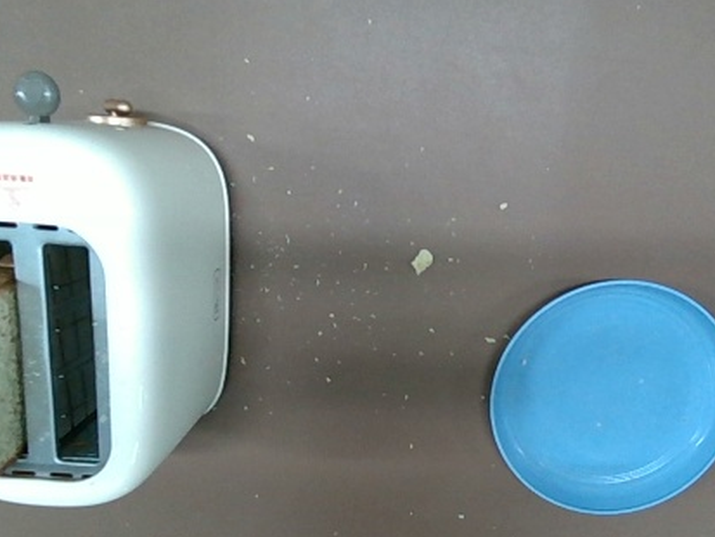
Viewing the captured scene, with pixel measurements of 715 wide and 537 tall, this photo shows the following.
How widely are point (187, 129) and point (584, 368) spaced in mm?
355

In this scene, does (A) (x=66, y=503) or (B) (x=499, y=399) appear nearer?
(A) (x=66, y=503)

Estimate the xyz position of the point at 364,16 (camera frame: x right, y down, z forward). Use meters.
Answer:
(0.006, -0.179, 0.489)

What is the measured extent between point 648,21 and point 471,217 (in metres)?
0.188

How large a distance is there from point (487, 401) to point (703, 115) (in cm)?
27.5

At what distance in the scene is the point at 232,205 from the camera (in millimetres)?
524

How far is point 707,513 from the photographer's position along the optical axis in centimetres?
53.8

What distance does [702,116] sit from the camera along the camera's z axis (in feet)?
1.570

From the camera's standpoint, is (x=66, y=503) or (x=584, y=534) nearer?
(x=66, y=503)

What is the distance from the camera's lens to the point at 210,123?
1.685ft

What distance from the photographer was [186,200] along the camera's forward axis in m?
0.433

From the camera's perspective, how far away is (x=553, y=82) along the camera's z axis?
1.590 ft

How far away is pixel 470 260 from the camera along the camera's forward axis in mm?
516

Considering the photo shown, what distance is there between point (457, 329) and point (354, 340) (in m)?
0.083

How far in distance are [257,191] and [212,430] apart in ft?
0.660

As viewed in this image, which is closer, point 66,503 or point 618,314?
point 66,503

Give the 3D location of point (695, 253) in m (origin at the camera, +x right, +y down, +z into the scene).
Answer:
(0.263, -0.012, 0.498)

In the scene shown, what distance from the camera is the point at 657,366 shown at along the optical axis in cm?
51.2

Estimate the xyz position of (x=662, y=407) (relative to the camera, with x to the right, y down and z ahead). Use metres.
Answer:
(0.248, 0.113, 0.518)

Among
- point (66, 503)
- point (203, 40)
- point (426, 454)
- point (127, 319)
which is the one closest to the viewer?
point (127, 319)

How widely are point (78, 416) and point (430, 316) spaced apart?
0.838 feet

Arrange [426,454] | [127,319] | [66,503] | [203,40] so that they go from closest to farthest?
[127,319] → [66,503] → [203,40] → [426,454]

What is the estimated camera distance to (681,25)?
18.43 inches
